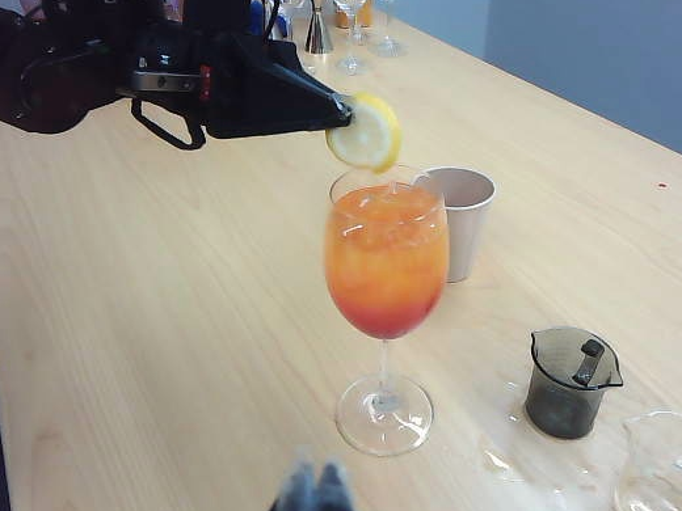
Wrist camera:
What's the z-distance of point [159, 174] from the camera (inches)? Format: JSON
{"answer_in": 30.0}
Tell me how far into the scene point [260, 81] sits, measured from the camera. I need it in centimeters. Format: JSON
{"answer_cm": 34.9}
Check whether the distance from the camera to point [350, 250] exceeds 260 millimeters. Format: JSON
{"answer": true}
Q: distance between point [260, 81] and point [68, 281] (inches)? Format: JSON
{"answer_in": 14.1}
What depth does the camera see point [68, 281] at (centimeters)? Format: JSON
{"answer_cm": 60.4}
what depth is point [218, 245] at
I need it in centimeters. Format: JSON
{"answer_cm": 63.9}
